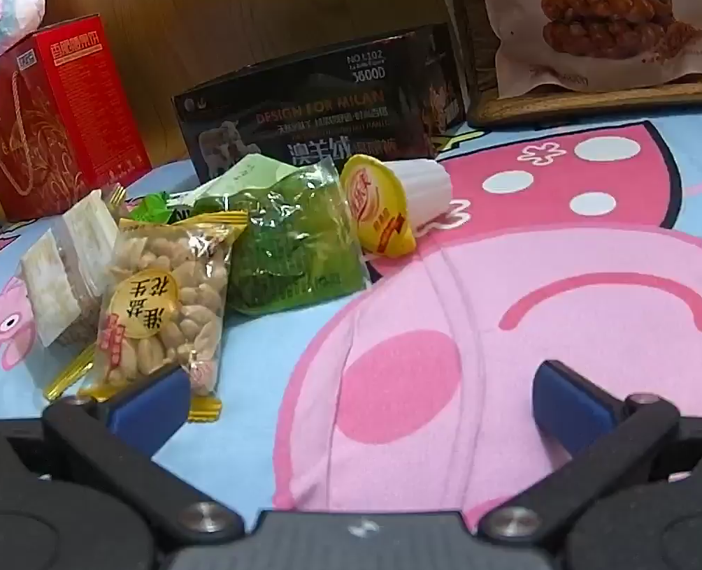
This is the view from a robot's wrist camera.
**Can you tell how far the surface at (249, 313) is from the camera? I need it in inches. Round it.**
Depth: 9 inches.

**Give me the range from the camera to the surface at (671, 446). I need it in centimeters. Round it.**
7 centimeters from the camera.

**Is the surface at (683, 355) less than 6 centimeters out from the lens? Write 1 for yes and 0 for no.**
0

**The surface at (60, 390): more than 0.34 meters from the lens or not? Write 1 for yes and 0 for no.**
0

